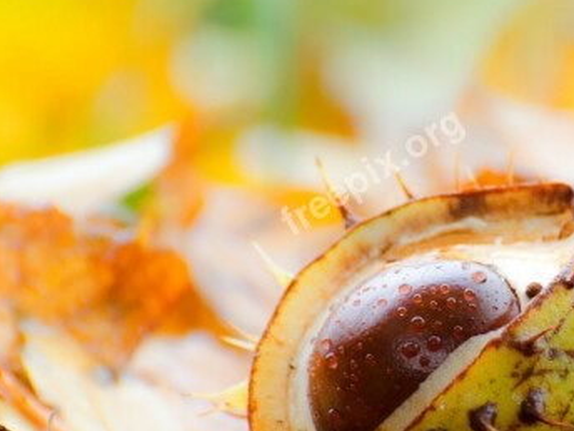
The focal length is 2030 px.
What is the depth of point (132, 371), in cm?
30.1
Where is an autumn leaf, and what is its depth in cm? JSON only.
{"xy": [39, 268], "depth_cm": 31.0}
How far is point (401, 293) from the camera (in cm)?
24.8
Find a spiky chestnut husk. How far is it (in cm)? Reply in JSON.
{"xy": [488, 385], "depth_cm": 23.7}
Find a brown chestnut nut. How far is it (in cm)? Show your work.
Position in the image: (397, 339)
Endpoints: (312, 410), (488, 266)
Size in the image = sqrt((488 - 312)^2 + (410 - 266)^2) = 227 px
Real size: about 2.7 cm
Depth = focal length * real size / size in the image = 2030 * 2.7 / 227 = 24.1 cm
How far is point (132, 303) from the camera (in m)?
0.315
